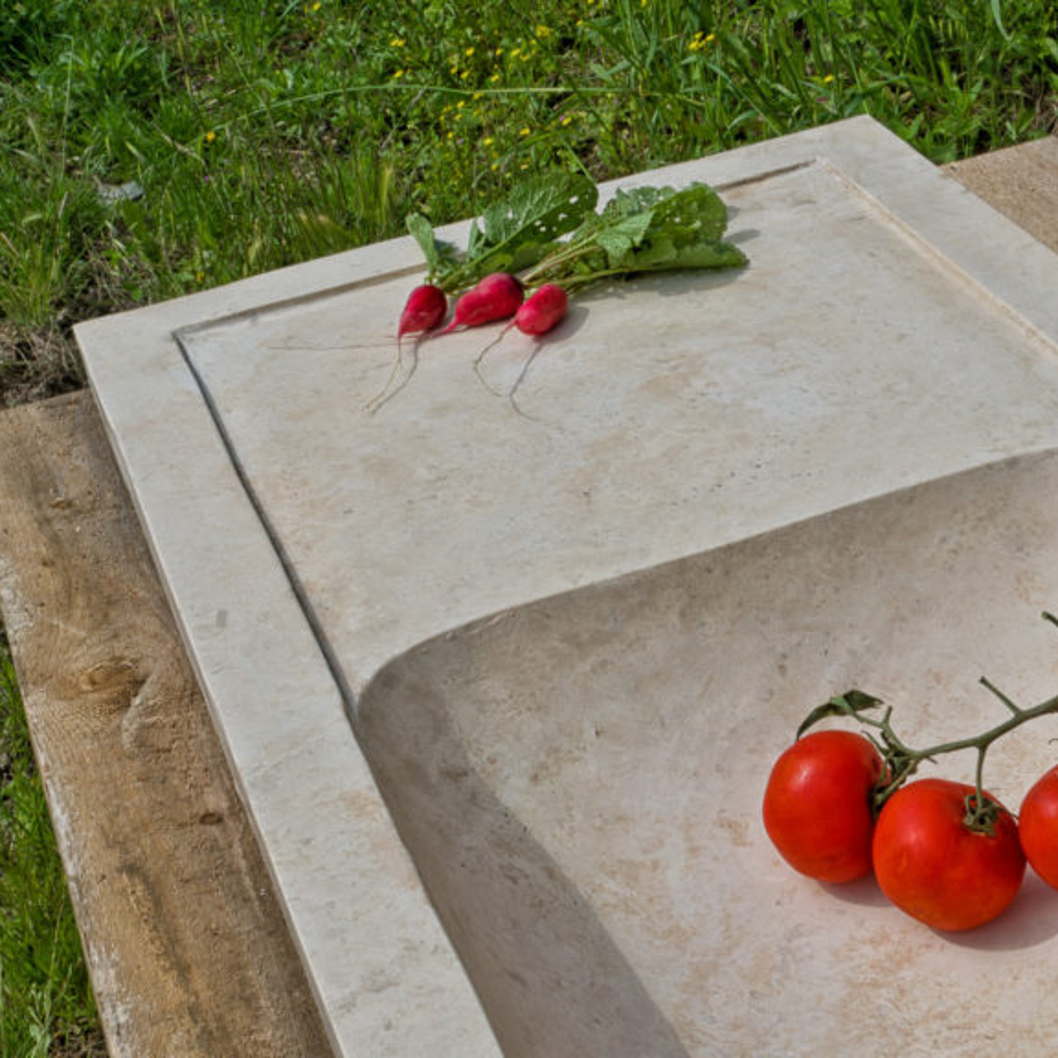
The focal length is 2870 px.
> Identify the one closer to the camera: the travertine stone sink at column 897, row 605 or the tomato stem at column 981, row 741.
tomato stem
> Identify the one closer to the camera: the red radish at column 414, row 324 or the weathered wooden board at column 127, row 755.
weathered wooden board
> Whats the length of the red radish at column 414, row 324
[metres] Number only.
0.067
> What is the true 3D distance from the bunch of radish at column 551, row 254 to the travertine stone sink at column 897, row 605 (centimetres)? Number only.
30.2
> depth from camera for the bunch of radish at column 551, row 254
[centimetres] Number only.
142.4
